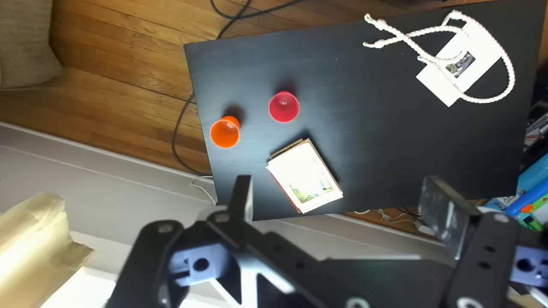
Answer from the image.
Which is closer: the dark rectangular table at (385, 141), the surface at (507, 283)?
the surface at (507, 283)

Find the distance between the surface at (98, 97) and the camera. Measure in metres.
1.337 metres

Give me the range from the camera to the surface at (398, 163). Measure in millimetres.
909 millimetres

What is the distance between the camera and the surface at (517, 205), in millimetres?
1058 millimetres

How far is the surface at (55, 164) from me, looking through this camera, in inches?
47.8 inches

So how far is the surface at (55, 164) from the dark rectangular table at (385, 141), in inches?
47.5 inches

